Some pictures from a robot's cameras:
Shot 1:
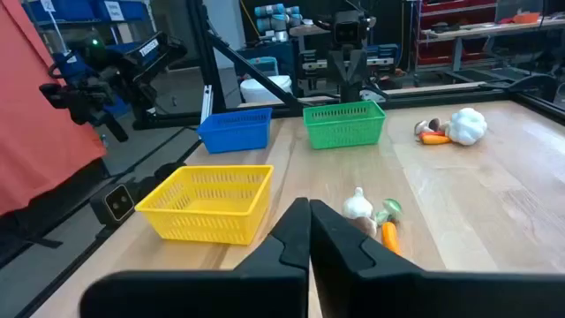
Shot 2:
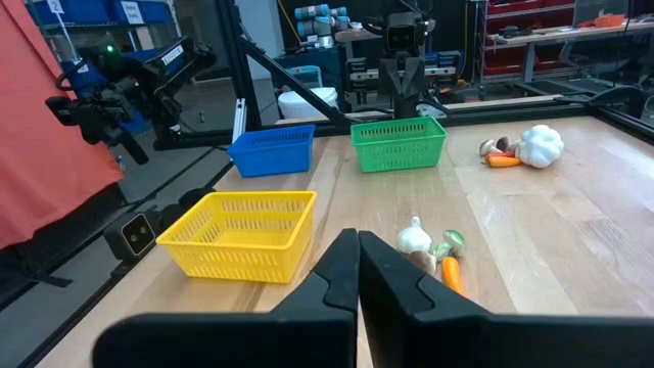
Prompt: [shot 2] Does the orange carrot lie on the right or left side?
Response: right

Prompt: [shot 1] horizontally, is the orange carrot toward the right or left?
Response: right

